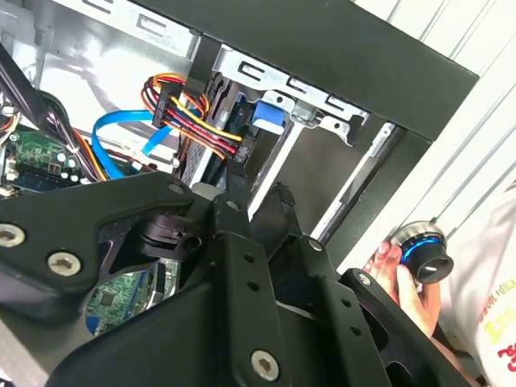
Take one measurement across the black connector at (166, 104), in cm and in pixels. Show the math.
Physical span ≈ 2.6 cm
Endpoints: (160, 128), (173, 82)
Span in pixels = √((173 − 160)² + (128 − 82)²) = 48 px
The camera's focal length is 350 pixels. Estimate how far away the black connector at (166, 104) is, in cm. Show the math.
Distance from the camera = focal length × physical span / span in pixels = 350 × 2.6 / 48 = 19.0 cm
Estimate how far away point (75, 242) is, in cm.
7.2
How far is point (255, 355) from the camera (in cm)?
6.4
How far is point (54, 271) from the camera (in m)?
0.064
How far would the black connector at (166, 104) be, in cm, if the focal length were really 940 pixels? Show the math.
Distance from the camera = focal length × physical span / span in pixels = 940 × 2.6 / 48 = 50.9 cm
